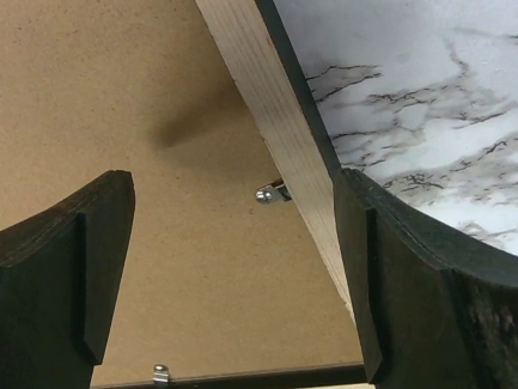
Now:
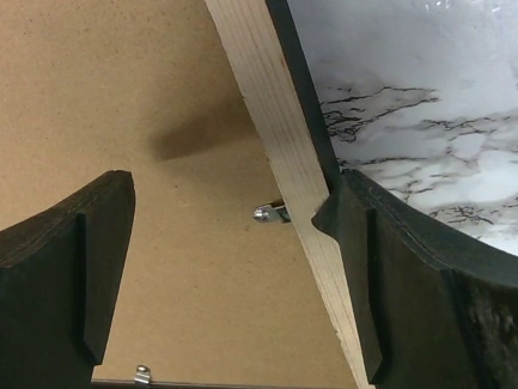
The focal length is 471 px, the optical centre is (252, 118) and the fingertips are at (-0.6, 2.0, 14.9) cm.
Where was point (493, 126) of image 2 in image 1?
[433, 95]
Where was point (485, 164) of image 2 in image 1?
[429, 132]
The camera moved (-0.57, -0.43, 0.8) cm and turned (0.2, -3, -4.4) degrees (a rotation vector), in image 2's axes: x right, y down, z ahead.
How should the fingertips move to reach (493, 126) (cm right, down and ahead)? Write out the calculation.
In image 1: (433, 95)
Lens distortion: small
Without the rotation = (433, 95) rotated by (-0.2, 3, 4.4) degrees = (463, 111)
Disparity in x = 463 - 493 = -30 px
Pixels from centre = 463 - 252 = 211 px
Depth = (focal length × move right - pixels from centre × move ahead) / disparity = (471 × (-0.57) - 211 × 0.8) / (-30) = (-268.47 - 168.8) / (-30) = -437.27 / (-30) = 14.6 cm
Right of the camera = (x - centre x) × depth / focal length = (493 - 252) × 14.6 / 471 = 7.5 cm
Down from the camera = (y - centre y) × depth / focal length = (126 - 118) × 14.6 / 471 = 0.2 cm
Offset = (right, down, depth) - fingertips = (7.5, 0.2, 14.6) - (-0.6, 2.0, 14.9) = (8.1, -1.8, -0.3) cm
Is that point where the fingertips would close? no
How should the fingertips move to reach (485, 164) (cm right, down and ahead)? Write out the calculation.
In image 1: (429, 132)
Lens distortion: small
Without the rotation = (429, 132) rotated by (-0.2, 3, 4.4) degrees = (456, 149)
Disparity in x = 456 - 485 = -29 px
Pixels from centre = 456 - 252 = 204 px
Depth = (focal length × move right - pixels from centre × move ahead) / disparity = (471 × (-0.57) - 204 × 0.8) / (-29) = (-268.47 - 163.2) / (-29) = -431.67 / (-29) = 14.9 cm
Right of the camera = (x - centre x) × depth / focal length = (485 - 252) × 14.9 / 471 = 7.4 cm
Down from the camera = (y - centre y) × depth / focal length = (164 - 118) × 14.9 / 471 = 1.5 cm
Offset = (right, down, depth) - fingertips = (7.4, 1.5, 14.9) - (-0.6, 2.0, 14.9) = (8.0, -0.5, 0.0) cm
Is that point where the fingertips would close? no
